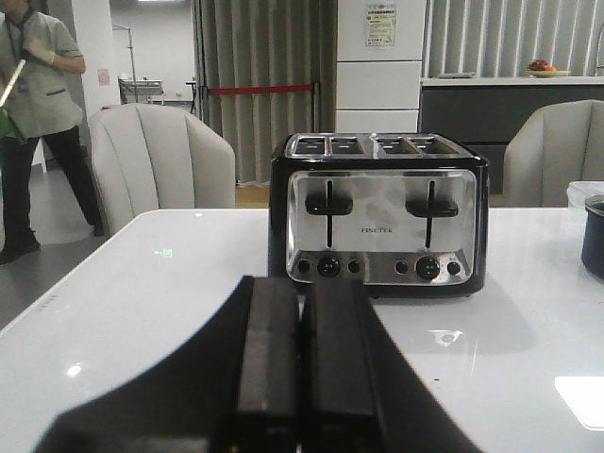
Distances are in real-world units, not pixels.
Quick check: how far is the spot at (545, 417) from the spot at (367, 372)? Roughly 38 cm.
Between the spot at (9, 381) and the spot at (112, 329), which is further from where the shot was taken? It would be the spot at (112, 329).
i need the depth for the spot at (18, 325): It's roughly 52 cm from the lens.
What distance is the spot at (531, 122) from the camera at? It's roughly 168 cm from the lens.
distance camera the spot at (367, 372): Approximately 8 cm.
